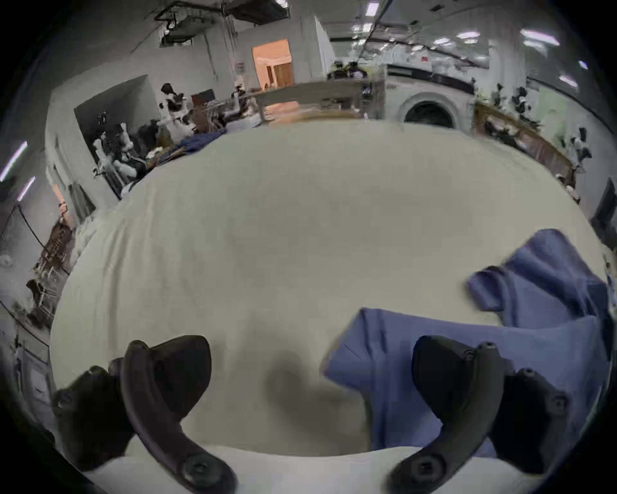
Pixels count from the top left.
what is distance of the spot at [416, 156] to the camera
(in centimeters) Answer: 29.3
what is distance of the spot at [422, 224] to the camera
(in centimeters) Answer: 17.5
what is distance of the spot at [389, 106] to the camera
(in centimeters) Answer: 76.1
